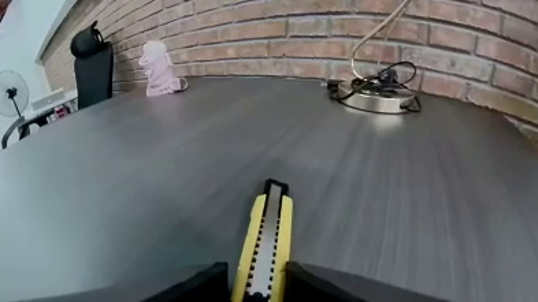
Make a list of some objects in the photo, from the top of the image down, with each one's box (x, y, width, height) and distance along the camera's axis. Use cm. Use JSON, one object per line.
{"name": "black office chair", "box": [70, 22, 44, 89], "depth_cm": 92.3}
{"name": "pink figurine", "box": [140, 41, 48, 56], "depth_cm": 61.0}
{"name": "black cable", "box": [329, 61, 93, 51], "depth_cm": 34.9}

